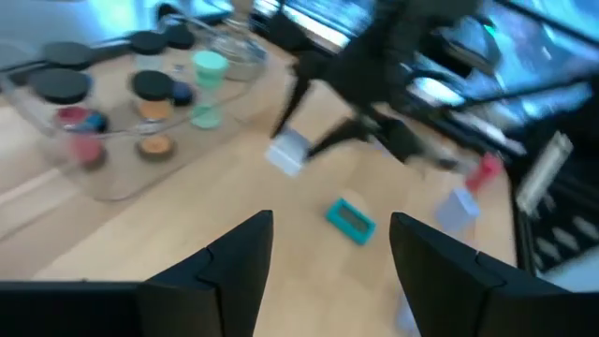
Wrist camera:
> How much lateral travel brings the tool tip in line with the pale lavender block seen at (x=459, y=211)? Use a full sentence.
Compared with the fingertips, the pale lavender block seen at (x=459, y=211) sits off to the side by 21 centimetres to the right.
> How far must I push the gripper forward so the fingertips line up with the pale lavender block seen at (x=459, y=211)? Use a full sentence.
To be level with the pale lavender block seen at (x=459, y=211), the gripper must still advance 28 centimetres.
